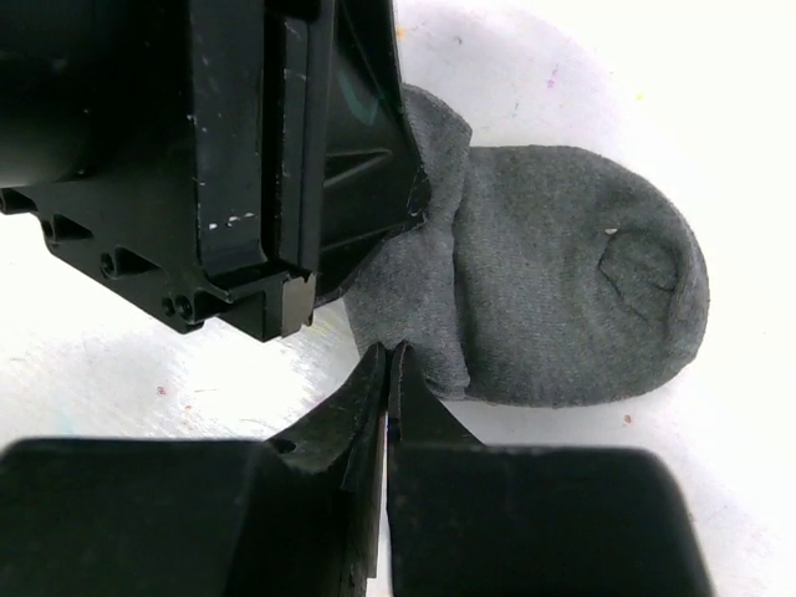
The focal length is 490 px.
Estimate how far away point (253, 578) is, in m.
0.034
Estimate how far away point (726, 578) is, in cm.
16.8
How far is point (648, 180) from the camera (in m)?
0.173
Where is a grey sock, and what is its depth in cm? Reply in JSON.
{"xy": [576, 270], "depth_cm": 15.9}
